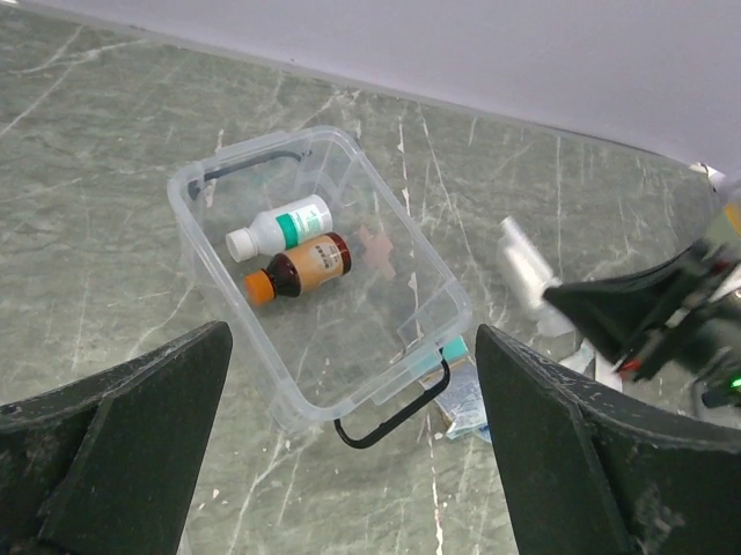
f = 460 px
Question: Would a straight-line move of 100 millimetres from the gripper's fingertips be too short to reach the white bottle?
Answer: yes

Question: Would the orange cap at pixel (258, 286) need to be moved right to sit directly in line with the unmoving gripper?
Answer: yes

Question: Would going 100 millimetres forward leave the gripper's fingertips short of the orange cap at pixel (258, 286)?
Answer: yes

